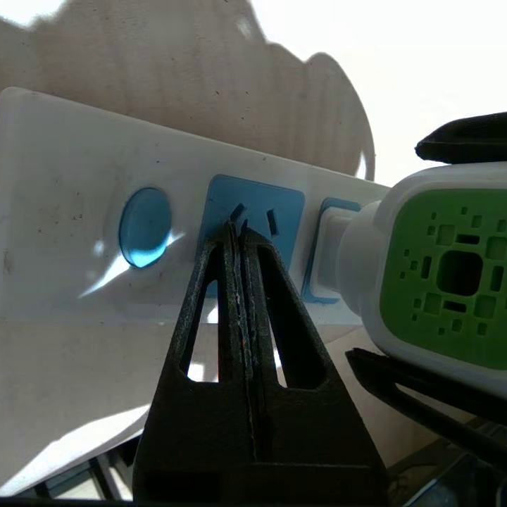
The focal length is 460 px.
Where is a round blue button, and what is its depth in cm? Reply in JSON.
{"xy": [146, 220], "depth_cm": 12.4}
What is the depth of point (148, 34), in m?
0.12
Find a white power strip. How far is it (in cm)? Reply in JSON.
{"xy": [73, 155], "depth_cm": 10.7}
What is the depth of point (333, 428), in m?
0.07
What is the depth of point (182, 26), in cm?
12.5
